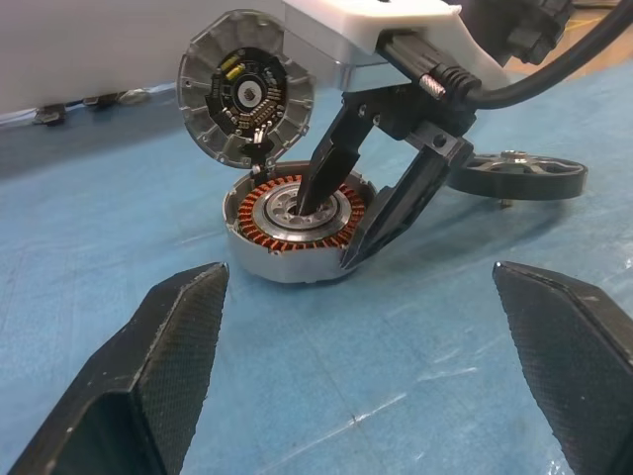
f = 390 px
What distance is pixel (132, 163) from the camera at, in m? Number only.
0.420
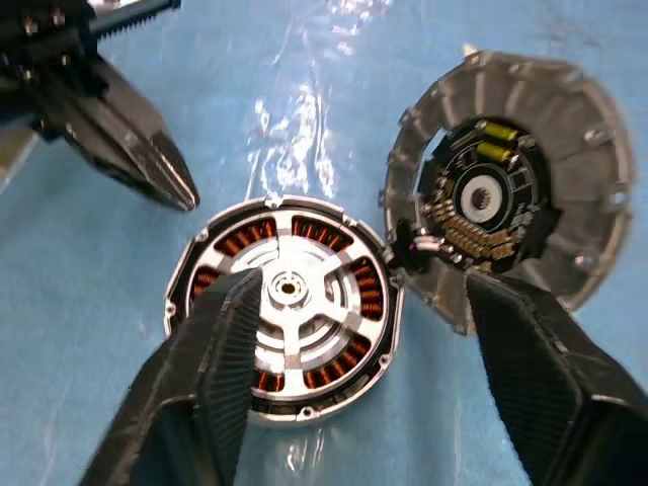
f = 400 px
What distance is the housing located at (286, 309) from the camera at, in m? Number only.
0.165
